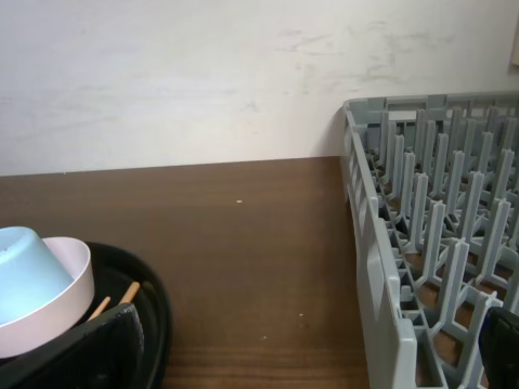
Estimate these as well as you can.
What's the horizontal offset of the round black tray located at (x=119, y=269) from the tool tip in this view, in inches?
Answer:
7.3 inches left
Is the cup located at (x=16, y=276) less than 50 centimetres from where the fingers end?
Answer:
yes
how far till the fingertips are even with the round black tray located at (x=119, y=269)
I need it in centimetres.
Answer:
20.9 centimetres
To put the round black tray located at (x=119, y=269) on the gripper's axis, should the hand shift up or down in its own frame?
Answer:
down
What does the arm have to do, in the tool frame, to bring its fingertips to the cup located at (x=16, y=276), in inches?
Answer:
9.3 inches left, 4.2 inches down, 6.1 inches forward
